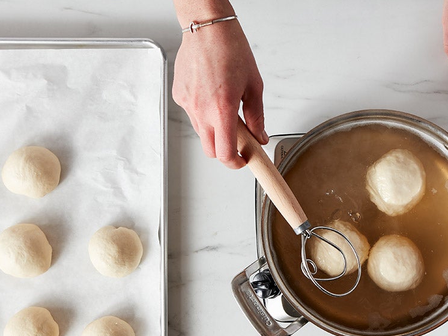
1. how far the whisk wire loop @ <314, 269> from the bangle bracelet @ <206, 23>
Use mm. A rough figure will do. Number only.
249
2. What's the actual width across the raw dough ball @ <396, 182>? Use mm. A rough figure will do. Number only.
59
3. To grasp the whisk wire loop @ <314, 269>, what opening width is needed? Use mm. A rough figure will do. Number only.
55
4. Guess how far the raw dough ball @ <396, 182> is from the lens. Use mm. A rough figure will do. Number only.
585
